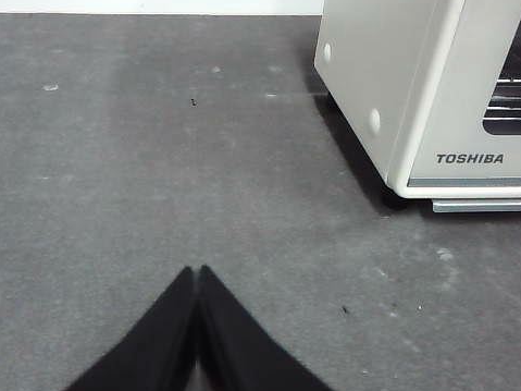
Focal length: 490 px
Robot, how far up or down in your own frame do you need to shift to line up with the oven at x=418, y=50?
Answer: 3.2 cm up
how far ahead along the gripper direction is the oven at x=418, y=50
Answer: 17.2 cm
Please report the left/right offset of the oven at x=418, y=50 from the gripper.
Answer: 12.0 cm right
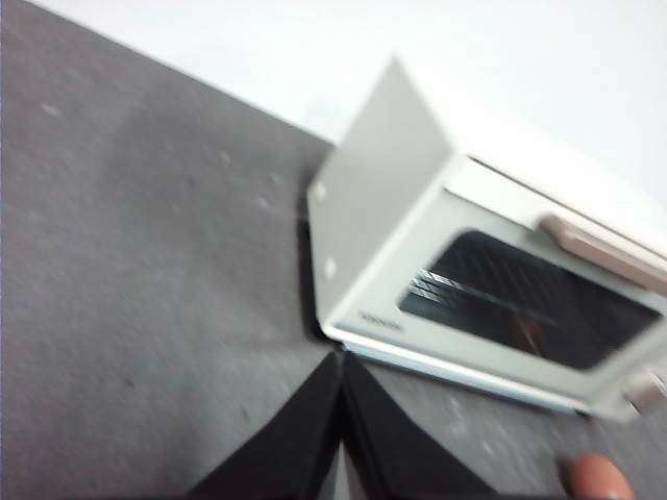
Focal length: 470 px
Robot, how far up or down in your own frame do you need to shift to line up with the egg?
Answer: 25.1 cm down
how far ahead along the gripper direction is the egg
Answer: 20.5 cm
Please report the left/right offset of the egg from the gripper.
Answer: 21.7 cm right
